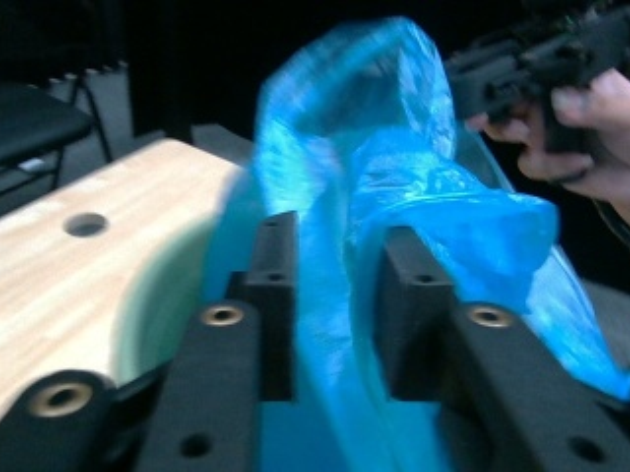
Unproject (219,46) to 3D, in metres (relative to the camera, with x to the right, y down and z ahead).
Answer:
(-0.346, -0.688, 1.526)

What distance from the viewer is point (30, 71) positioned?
2.067 meters

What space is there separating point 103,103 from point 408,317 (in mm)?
2400

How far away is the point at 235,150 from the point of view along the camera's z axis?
1.959 meters

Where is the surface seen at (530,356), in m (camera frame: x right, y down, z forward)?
(0.031, 0.017, 0.063)

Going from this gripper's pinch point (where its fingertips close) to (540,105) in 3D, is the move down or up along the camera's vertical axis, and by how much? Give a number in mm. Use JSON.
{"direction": "up", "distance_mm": 91}

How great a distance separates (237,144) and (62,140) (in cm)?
103.9

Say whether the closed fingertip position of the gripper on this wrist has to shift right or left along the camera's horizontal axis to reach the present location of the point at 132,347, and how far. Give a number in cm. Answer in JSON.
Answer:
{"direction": "left", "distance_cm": 8.1}

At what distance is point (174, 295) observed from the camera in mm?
229

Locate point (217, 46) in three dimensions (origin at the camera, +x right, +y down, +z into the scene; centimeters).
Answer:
(-35.4, -68.9, 152.8)

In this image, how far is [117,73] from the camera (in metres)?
2.414

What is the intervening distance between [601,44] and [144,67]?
4.884 ft

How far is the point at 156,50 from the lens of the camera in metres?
1.408

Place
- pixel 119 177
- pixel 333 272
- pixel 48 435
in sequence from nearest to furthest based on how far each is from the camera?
pixel 48 435 → pixel 333 272 → pixel 119 177

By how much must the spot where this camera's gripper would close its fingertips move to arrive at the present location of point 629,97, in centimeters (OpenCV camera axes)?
(18.6, -9.1, 15.3)

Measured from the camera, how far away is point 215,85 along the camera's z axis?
162.5 cm

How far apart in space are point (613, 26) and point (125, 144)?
6.217 ft

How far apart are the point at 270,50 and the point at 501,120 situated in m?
1.327

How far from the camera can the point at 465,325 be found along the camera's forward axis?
0.071 metres

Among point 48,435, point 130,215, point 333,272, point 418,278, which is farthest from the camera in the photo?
point 130,215

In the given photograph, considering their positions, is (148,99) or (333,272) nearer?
(333,272)

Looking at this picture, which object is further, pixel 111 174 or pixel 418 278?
pixel 111 174

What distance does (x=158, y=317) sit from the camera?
21.5cm

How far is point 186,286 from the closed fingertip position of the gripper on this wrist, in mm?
148

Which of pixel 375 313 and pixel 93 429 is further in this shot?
pixel 375 313

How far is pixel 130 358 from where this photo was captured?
173mm
